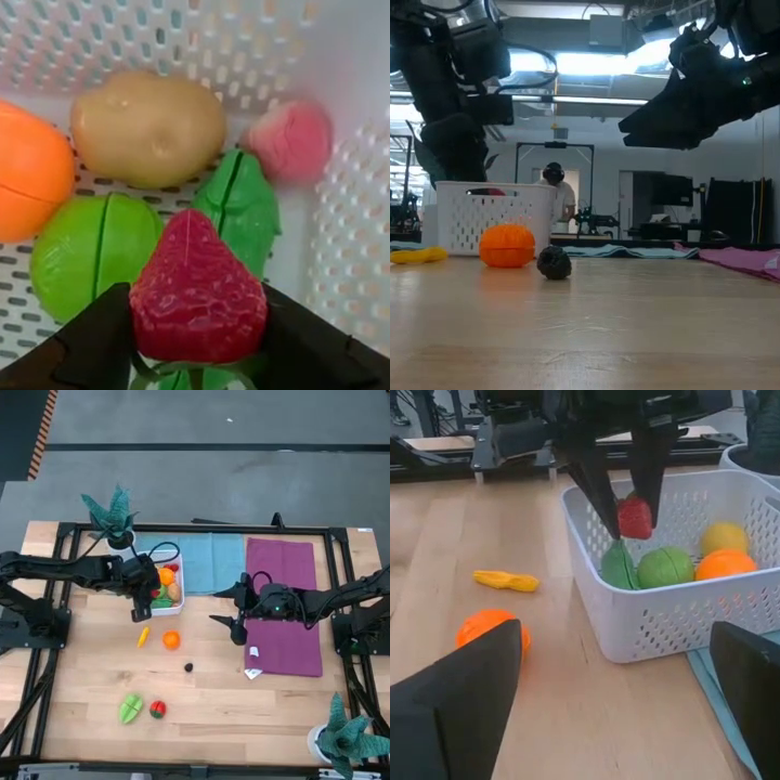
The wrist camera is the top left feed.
I need the width of the tan potato located at (148, 127). (Unit: inches) Answer in JSON.

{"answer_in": 2.2}

what is distance of the tan potato located at (148, 127) to the camera
(Unit: inches) Answer in JSON.

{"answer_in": 5.8}

